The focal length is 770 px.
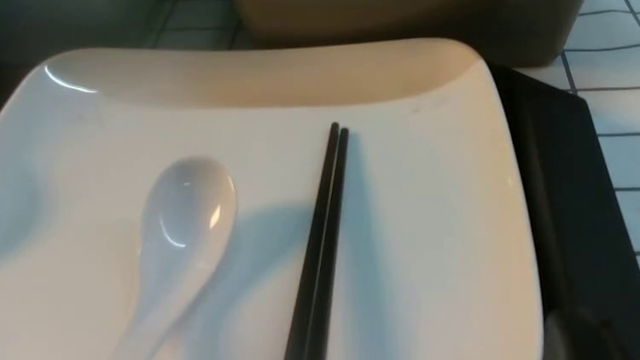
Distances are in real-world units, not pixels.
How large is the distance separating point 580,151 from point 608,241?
0.176ft

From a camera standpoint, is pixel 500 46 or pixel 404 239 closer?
pixel 404 239

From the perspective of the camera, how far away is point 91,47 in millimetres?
424

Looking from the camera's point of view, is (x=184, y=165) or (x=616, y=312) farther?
(x=184, y=165)

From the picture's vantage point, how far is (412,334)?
0.278 m

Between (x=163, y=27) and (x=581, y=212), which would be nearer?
(x=581, y=212)

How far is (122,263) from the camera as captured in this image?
321 mm

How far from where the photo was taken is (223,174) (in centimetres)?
35.3

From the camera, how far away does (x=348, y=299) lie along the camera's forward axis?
0.966 ft

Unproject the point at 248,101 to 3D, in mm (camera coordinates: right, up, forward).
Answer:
(-37, 40, 400)

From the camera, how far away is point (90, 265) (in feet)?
1.057

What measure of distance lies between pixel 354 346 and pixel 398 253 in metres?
0.048

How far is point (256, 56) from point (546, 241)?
18.5 centimetres

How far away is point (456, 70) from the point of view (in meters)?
0.381

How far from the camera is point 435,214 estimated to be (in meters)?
0.324

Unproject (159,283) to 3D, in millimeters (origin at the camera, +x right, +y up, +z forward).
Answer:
(-63, -41, 310)

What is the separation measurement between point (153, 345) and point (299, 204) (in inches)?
3.45

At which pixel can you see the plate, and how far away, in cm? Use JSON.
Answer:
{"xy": [433, 251], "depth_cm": 30.9}
